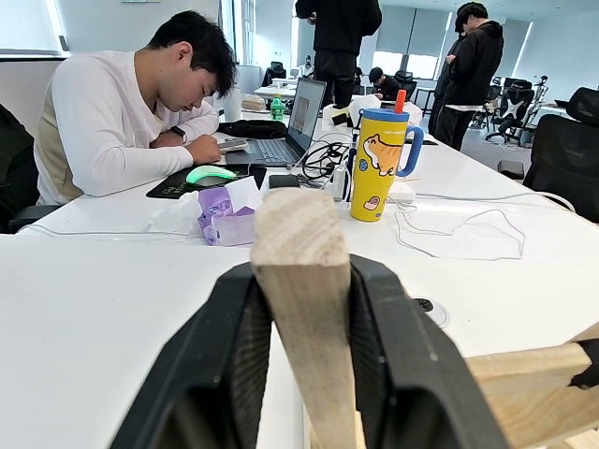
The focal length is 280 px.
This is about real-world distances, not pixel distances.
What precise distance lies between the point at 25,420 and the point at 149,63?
35.81 inches

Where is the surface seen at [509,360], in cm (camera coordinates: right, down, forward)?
(9.3, 5.3, 12.9)

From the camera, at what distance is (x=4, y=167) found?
0.892m

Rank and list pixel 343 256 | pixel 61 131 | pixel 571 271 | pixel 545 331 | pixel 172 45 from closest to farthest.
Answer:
pixel 343 256
pixel 545 331
pixel 571 271
pixel 61 131
pixel 172 45

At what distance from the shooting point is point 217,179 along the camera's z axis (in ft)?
2.344

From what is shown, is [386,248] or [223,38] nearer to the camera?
[386,248]

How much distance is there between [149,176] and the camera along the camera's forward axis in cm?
69.1

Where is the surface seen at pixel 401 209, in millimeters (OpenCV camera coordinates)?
(223, -82, 654)

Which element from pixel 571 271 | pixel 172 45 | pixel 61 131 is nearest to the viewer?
pixel 571 271

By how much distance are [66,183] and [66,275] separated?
1.931 ft

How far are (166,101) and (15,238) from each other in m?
0.603

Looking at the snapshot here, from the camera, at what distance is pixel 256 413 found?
6.9cm

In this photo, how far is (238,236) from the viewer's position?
48.3cm

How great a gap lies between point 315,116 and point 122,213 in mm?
601

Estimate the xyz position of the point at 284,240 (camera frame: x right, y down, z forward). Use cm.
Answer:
(-0.5, -0.1, 7.3)

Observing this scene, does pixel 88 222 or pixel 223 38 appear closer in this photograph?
pixel 88 222

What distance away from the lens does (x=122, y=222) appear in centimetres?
53.3

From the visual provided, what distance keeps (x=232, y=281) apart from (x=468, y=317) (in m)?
0.386

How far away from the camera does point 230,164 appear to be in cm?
84.1

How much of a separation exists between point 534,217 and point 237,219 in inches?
26.18

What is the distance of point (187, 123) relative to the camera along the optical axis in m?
1.029

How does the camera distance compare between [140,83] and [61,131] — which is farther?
[140,83]

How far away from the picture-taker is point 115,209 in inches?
22.72
